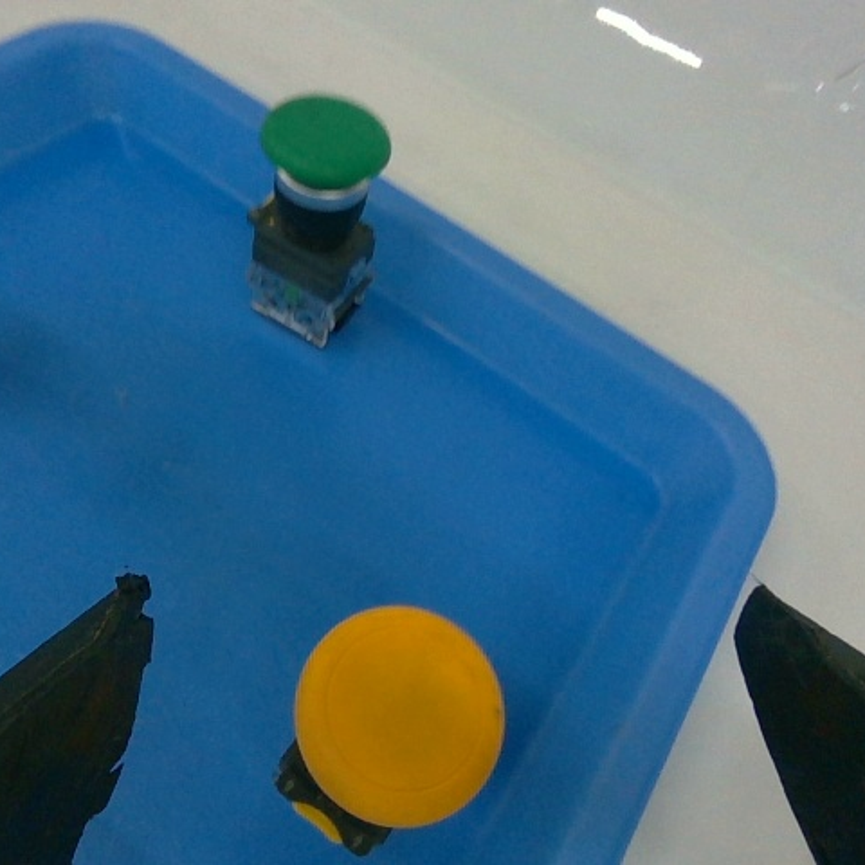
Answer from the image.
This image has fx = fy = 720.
How far apart sideways are the gripper tips and the green-capped button, and in what direction?
1) left 0.026 m
2) right 0.026 m
1
What's the approach distance from the fingertips to the yellow cap seen at 399,719?
1) 0.022 m
2) 0.010 m
2
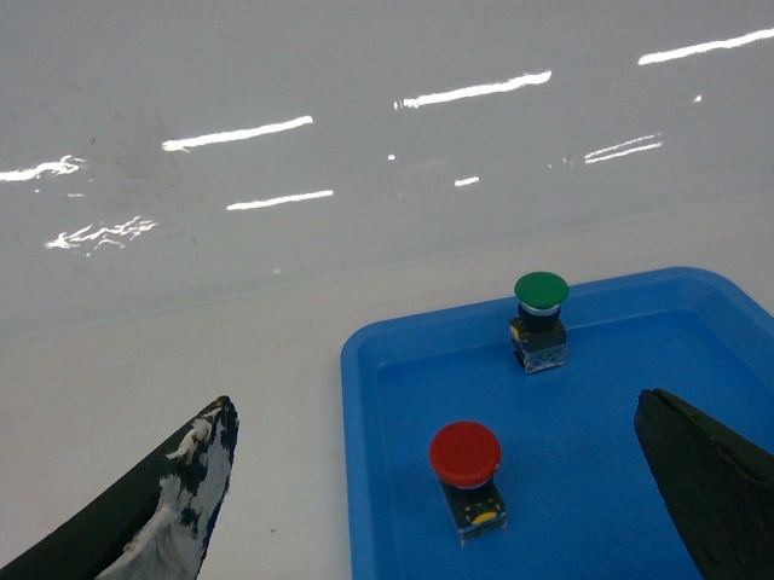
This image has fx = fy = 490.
How far apart sideways are the gripper tips and the green-capped button seen at 541,290, and in what direction?
1) left 0.100 m
2) right 0.100 m
2
What's the approach distance from the fingertips to the round red-capped push button seen at 466,453?
1) 0.108 m
2) 0.157 m
1
